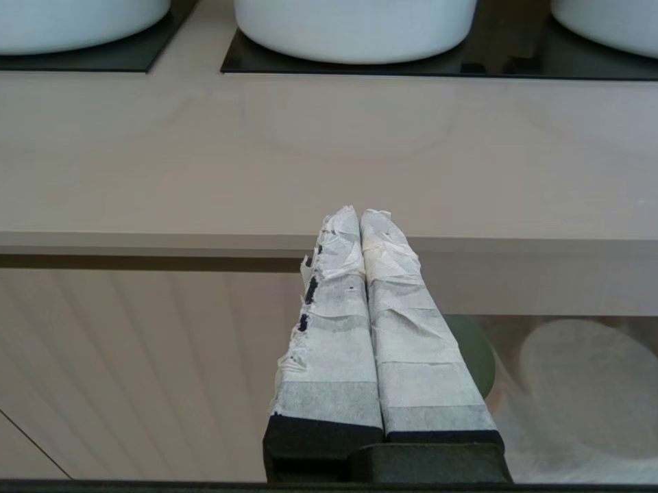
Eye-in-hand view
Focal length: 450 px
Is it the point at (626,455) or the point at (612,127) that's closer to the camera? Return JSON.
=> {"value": "point at (612,127)"}
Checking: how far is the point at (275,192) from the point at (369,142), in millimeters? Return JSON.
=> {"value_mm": 103}
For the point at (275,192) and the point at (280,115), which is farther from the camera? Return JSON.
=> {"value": "point at (280,115)"}
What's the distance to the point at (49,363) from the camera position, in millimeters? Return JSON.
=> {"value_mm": 371}
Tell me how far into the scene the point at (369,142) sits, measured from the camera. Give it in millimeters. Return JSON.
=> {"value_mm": 383}
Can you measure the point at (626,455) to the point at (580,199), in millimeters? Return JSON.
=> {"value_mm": 478}
